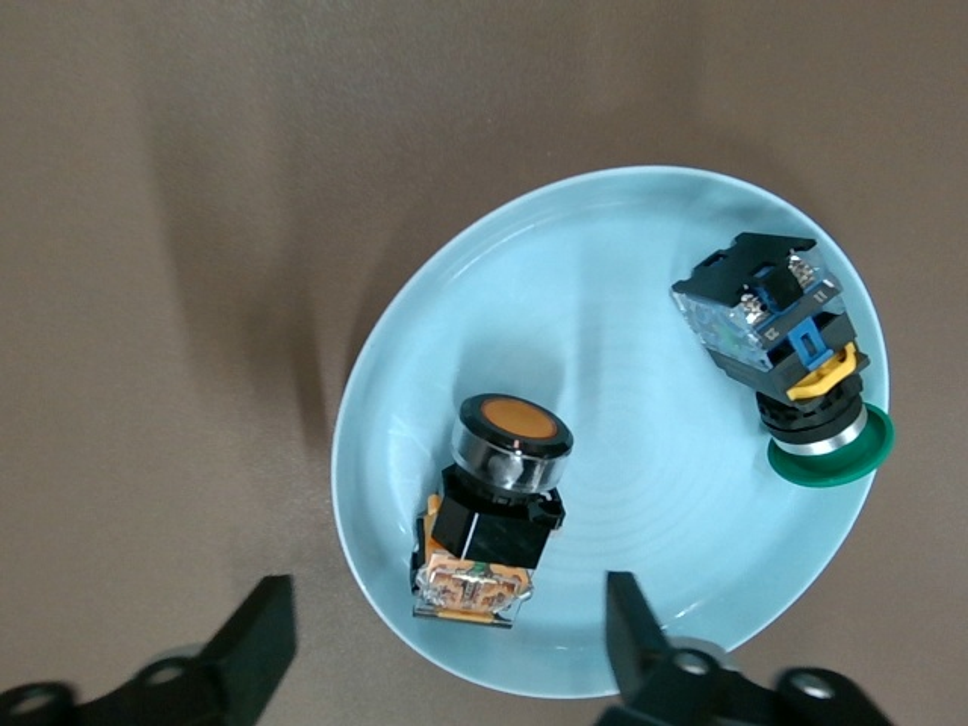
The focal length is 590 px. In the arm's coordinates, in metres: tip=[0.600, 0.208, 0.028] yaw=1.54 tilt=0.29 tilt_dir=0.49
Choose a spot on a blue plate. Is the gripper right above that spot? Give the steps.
Blue plate: pixel (546, 306)
Going straight down, the gripper lands at: (448, 565)
Offset right in the image ≈ 0.036 m
Offset up in the image ≈ 0.070 m
Image right, in the arm's axes = (cos(yaw), sin(yaw)) = (cos(1.54), sin(1.54)) = (0.031, 1.000)
Image up, in the arm's axes = (-sin(yaw), cos(yaw)) = (-1.000, 0.031)
Move = offset right × image right + offset up × image up = 0.036 × (0.031, 1.000) + 0.070 × (-1.000, 0.031) = (-0.069, 0.038) m
New position = tip + move = (0.600, 0.208) + (-0.069, 0.038) = (0.531, 0.246) m
Distance to move = √((-0.069)² + 0.038²) = 0.079 m
Lined up (within 0.02 m)? 0.079 ≥ 0.02, so no
